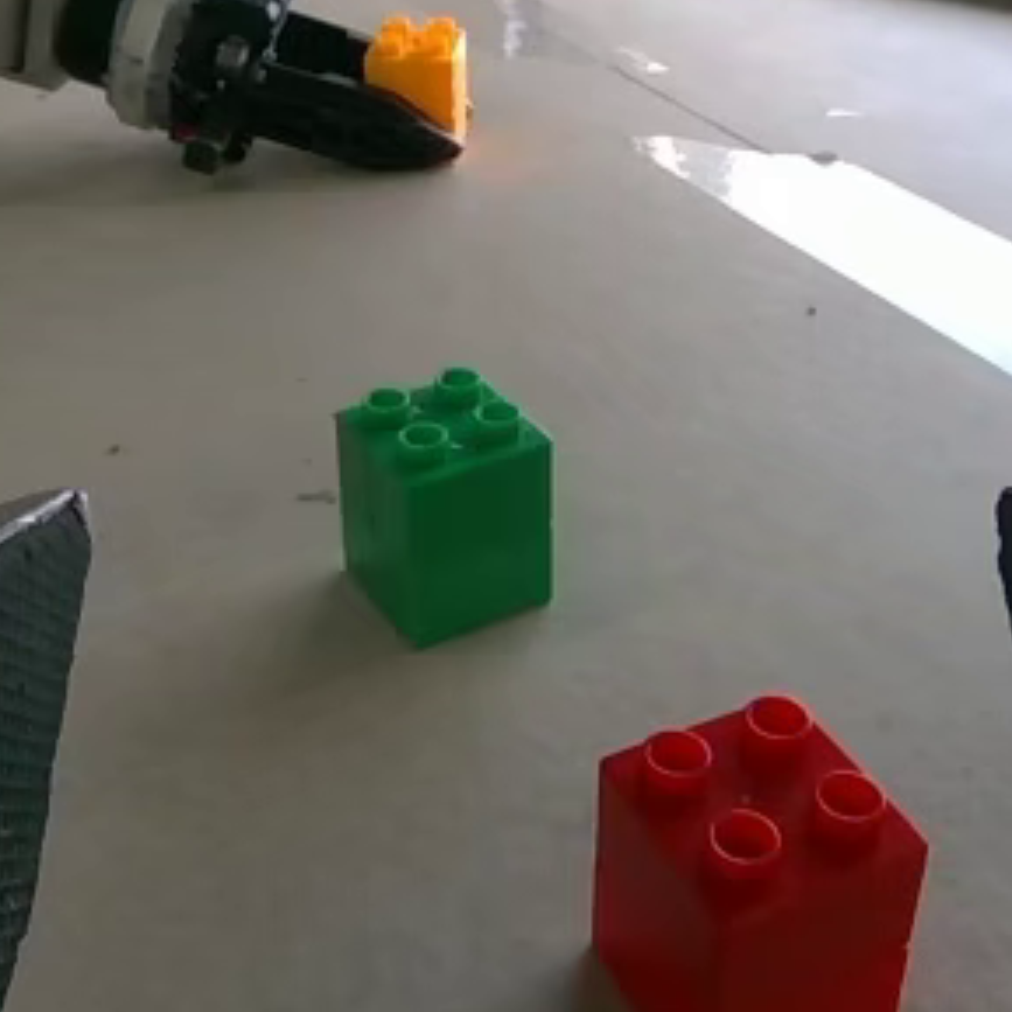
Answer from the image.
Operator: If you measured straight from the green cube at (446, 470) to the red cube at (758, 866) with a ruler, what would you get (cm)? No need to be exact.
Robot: 10 cm
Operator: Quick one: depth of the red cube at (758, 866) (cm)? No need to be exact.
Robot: 17 cm
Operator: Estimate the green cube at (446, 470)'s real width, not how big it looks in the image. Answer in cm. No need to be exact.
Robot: 4 cm
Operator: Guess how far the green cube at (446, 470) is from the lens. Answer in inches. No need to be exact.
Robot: 10 in
